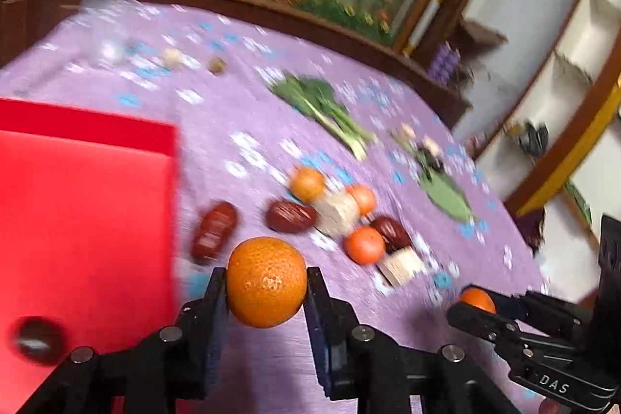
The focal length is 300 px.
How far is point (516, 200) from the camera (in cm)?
107.4
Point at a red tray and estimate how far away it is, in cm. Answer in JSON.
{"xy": [49, 208], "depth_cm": 16.8}
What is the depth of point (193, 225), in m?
0.213
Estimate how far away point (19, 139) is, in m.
0.187
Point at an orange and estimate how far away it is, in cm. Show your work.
Pixel: (266, 270)
Edge pixels: (226, 282), (306, 282)
Span in pixels = 306 - 226 = 80 px
True span ~ 2.9 cm
Depth = focal length * true span / span in pixels = 300 * 2.9 / 80 = 10.9 cm
